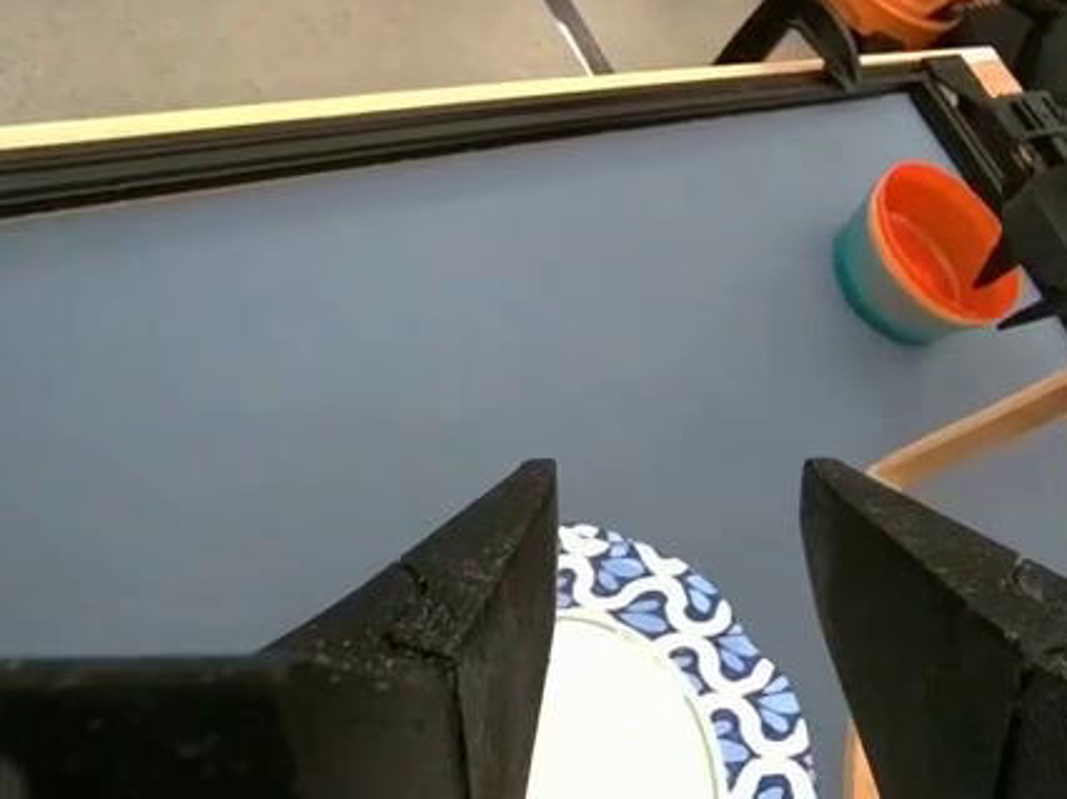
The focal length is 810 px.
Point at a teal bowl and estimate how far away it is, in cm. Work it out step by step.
Position in the image: (872, 294)
Opposite edges: (863, 200), (989, 326)
Apparent size = √((989 − 863)² + (326 − 200)²) = 178 px
Real size ≈ 11.2 cm
Distance from the camera = focal length × real size ÷ apparent size = 810 × 11.2 ÷ 178 = 51.0 cm
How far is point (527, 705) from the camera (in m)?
0.084
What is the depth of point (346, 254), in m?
0.401
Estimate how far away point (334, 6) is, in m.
1.631
